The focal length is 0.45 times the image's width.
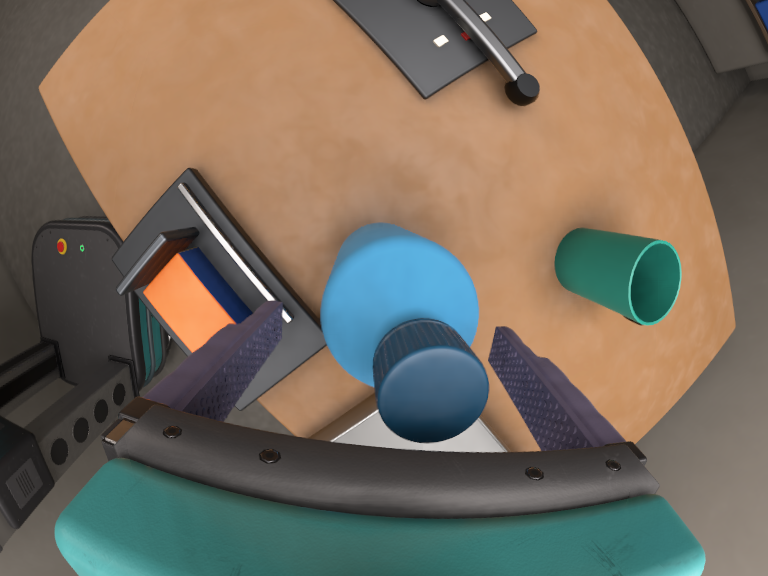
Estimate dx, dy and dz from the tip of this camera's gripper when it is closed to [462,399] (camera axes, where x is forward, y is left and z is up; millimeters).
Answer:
(-115, -19, -4)

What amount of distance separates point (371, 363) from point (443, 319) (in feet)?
0.10

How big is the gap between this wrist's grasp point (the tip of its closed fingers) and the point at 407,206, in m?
0.13

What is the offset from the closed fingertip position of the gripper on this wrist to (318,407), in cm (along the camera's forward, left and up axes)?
(12.5, 6.8, -9.3)

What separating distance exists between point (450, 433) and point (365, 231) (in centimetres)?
15.5

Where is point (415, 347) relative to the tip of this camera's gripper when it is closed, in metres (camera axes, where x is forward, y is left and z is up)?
(-0.116, -0.006, 0.012)

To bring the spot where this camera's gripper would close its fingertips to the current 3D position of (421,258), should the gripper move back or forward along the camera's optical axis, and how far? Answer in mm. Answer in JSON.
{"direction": "back", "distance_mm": 65}

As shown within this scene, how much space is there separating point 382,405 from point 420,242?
0.08 meters

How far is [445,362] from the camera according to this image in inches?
3.48

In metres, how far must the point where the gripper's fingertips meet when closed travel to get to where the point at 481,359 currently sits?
0.17

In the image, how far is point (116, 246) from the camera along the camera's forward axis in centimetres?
74.9

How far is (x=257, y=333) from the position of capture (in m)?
0.16

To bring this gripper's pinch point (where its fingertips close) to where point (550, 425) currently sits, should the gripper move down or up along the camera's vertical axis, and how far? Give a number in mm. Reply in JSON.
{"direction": "down", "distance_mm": 28}

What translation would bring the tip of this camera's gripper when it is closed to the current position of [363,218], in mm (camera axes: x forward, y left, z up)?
(87, 20, 87)

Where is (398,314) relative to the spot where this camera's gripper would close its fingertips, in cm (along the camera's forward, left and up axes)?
(-8.4, -0.2, 1.8)

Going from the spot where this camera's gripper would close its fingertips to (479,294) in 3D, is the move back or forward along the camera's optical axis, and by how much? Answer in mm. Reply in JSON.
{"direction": "forward", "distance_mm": 111}

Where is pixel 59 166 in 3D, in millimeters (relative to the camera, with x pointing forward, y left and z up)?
(896, 1287, 482)

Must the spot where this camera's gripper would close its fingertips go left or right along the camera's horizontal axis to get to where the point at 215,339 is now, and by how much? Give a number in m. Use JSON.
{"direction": "left", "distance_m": 0.075}

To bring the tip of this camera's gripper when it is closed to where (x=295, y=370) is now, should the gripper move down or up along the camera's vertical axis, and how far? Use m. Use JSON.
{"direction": "down", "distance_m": 0.052}

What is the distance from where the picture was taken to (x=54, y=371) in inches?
30.27
